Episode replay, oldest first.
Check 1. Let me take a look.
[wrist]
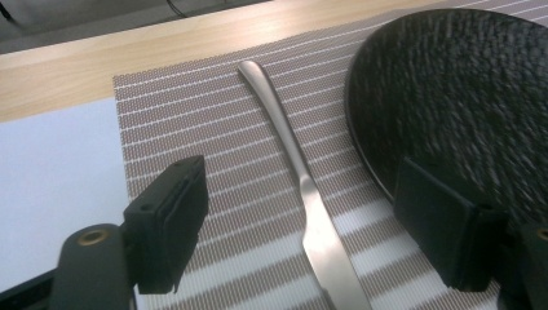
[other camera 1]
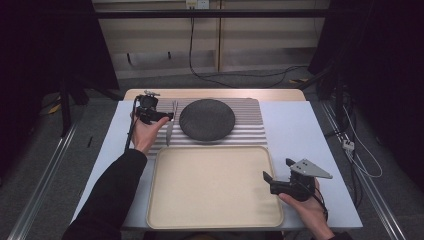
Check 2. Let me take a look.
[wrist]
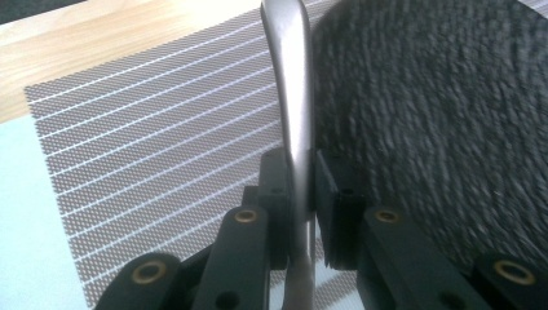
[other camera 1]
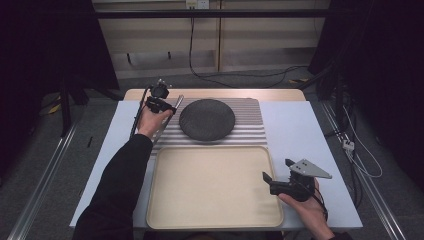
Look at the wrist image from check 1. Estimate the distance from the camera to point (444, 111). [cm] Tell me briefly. Depth: 19.0 centimeters.
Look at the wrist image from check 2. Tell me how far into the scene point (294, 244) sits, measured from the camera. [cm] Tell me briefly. 9.1 centimeters.
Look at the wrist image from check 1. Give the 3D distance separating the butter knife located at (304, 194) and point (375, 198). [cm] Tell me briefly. Somewhere around 4.3 centimeters.
